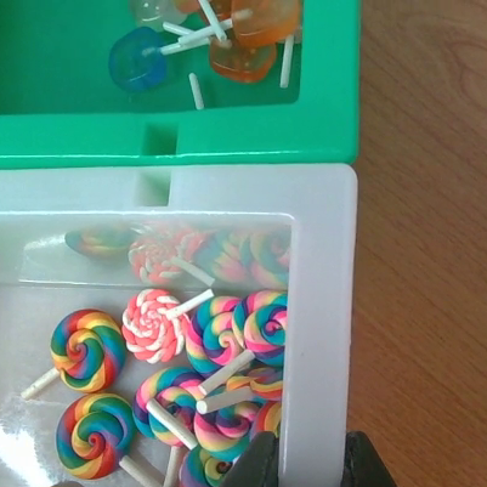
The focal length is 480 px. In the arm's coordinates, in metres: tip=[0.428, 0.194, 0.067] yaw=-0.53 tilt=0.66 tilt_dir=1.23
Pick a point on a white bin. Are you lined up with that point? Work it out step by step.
White bin: at (4, 278)
Where the gripper would land if lowered straight down: (313, 459)
Offset right in the picture ≈ -0.114 m
Offset up in the picture ≈ 0.049 m
Picture right, in the arm's axes = (cos(yaw), sin(yaw)) = (cos(-0.53), sin(-0.53)) = (0.863, -0.506)
Picture up, in the arm's axes = (-sin(yaw), cos(yaw)) = (0.506, 0.863)
Move = offset right · picture right + offset up · picture up = -0.114 · (0.863, -0.506) + 0.049 · (0.506, 0.863) = (-0.074, 0.100) m
Target = tip + move = (0.428, 0.194) + (-0.074, 0.100) = (0.354, 0.294) m
Length of the move = √((-0.074)² + 0.100²) = 0.124 m
Lined up (within 0.02 m)? 0.124 ≥ 0.02, so no
